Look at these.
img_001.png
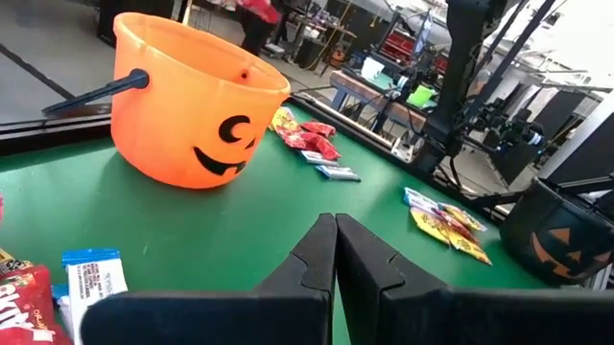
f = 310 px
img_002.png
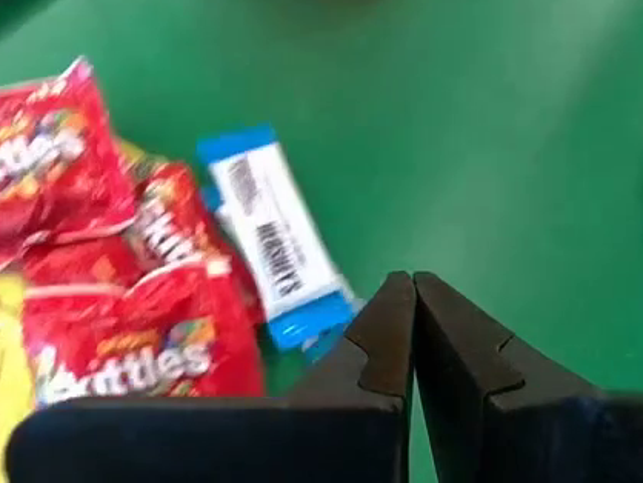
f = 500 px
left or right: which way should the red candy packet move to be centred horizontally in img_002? Right.
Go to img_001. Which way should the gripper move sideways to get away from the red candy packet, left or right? Right.
